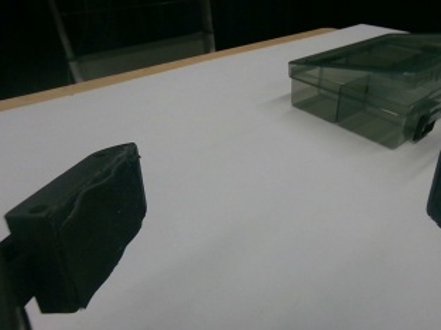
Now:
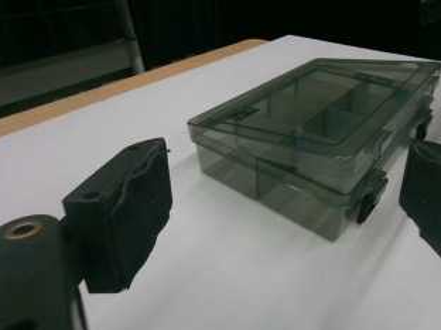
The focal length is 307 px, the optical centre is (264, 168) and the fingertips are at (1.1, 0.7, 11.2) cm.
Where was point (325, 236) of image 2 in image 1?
[388, 145]
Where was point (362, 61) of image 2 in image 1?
[429, 34]
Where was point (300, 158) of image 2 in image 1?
[371, 86]
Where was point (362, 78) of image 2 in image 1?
[428, 49]
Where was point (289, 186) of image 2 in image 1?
[364, 115]
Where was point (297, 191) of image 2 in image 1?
[371, 117]
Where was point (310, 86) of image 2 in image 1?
[381, 53]
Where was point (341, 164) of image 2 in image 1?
[406, 79]
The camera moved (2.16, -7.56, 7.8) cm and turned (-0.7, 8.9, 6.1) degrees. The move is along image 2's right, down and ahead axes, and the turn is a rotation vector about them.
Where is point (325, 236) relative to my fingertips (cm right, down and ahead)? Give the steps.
In image 1: (388, 145)
Lens distortion: small
Corrected for the turn = (388, 145) rotated by (0.7, -8.9, -6.1) degrees = (332, 132)
Shift in y = 132 − 236 = -104 px
Pixels from centre = 132 − 168 = -36 px
Depth = (focal length × move down − pixels from centre × move ahead) ÷ shift = (307 × (-7.56) − (-36) × 7.8) ÷ (-104) = (-2320.92 − (-280.8)) ÷ (-104) = -2040.12 ÷ (-104) = 19.6 cm
Right of the camera = (x − centre x) × depth ÷ focal length = (325 − 264) × 19.6 ÷ 307 = 3.9 cm
Down from the camera = (y − centre y) × depth ÷ focal length = (236 − 168) × 19.6 ÷ 307 = 4.3 cm
From the fingertips = (right, down, depth) − fingertips = (3.9, 4.3, 19.6) − (1.1, 0.7, 11.2) = (2.8, 3.6, 8.4) cm
Between the fingers? no
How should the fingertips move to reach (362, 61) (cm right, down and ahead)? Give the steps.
In image 1: (429, 34)
Lens distortion: small
Corrected for the turn = (429, 34) rotated by (0.7, -8.9, -6.1) degrees = (359, 25)
Shift in y = 25 − 61 = -36 px
Pixels from centre = 25 − 168 = -143 px
Depth = (focal length × move down − pixels from centre × move ahead) ÷ shift = (307 × (-7.56) − (-143) × 7.8) ÷ (-36) = (-2320.92 − (-1115.4)) ÷ (-36) = -1205.52 ÷ (-36) = 33.5 cm
Right of the camera = (x − centre x) × depth ÷ focal length = (362 − 264) × 33.5 ÷ 307 = 10.7 cm
Down from the camera = (y − centre y) × depth ÷ focal length = (61 − 168) × 33.5 ÷ 307 = -11.7 cm
From the fingertips = (right, down, depth) − fingertips = (10.7, -11.7, 33.5) − (1.1, 0.7, 11.2) = (9.6, -12.4, 22.3) cm
Between the fingers? no
